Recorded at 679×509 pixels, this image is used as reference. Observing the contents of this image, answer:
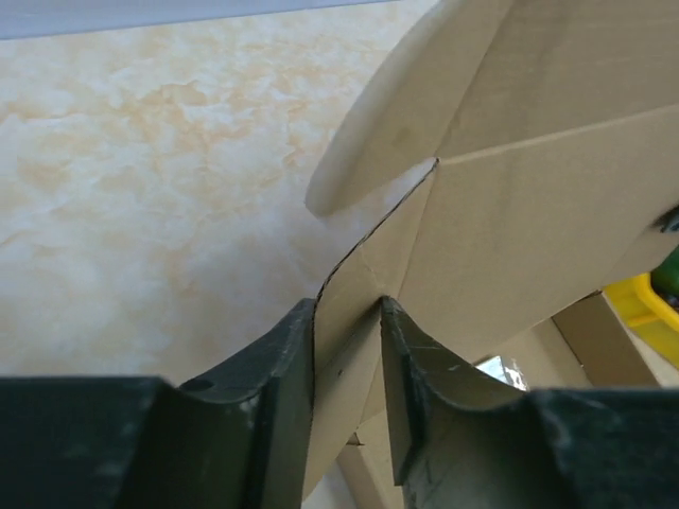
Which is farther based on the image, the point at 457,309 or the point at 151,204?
the point at 151,204

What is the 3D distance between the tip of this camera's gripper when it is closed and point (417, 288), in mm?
29

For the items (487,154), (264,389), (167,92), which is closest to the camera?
(264,389)

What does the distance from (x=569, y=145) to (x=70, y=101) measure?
341 millimetres

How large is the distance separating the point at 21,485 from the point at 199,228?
0.992 ft

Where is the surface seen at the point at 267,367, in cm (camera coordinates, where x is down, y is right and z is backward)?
(2.3, -1.6, -8.5)

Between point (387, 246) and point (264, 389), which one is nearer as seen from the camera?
point (264, 389)

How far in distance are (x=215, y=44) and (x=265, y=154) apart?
13.2cm

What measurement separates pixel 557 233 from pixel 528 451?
0.600 feet

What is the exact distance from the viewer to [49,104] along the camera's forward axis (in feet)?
0.99

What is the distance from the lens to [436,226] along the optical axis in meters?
0.14

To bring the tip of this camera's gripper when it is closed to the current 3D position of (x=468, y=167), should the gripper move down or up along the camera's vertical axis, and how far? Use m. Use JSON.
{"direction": "up", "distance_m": 0.046}

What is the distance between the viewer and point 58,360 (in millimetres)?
241

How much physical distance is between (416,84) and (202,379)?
79mm

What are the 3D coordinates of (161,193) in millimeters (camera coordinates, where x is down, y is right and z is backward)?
(-47, -139, -314)

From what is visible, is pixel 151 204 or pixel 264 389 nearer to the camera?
pixel 264 389

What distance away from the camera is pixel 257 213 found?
0.34 meters

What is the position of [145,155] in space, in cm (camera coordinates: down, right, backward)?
(-7.8, -15.5, -32.1)

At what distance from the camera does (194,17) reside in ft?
1.33

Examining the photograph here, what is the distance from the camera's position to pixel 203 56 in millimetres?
390

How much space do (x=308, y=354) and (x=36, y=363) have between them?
21.2cm

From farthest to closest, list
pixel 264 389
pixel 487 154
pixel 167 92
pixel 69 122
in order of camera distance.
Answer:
pixel 167 92 → pixel 69 122 → pixel 487 154 → pixel 264 389

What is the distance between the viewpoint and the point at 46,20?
1.074 ft

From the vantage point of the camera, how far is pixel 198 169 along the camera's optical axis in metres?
0.34

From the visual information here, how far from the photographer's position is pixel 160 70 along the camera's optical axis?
1.183ft

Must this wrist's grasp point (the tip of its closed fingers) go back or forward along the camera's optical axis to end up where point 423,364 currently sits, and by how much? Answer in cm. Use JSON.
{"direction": "back", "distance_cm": 6.3}

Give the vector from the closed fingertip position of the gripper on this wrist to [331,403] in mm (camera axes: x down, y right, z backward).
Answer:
(41, -6, -18)
